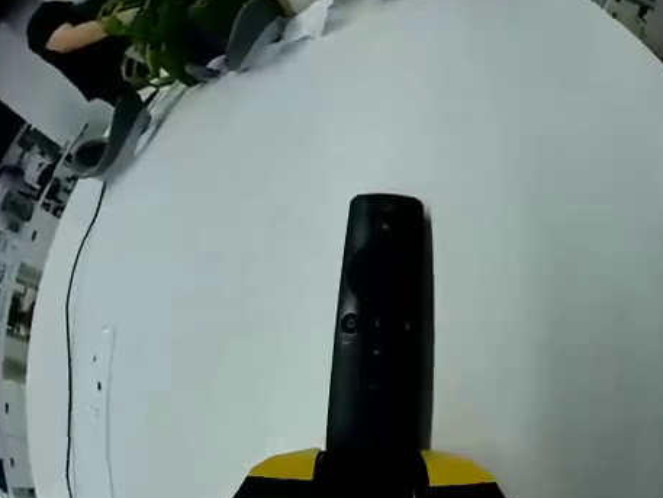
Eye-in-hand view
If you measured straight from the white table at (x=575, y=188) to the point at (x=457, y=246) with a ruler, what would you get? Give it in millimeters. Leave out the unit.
79
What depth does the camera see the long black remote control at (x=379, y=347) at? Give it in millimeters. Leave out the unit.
112
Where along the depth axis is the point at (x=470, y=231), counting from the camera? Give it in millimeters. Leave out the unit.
141
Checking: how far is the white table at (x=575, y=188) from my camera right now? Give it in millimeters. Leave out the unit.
126
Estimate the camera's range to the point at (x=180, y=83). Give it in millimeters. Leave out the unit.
472
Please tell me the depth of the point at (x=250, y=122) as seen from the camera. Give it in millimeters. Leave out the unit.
267
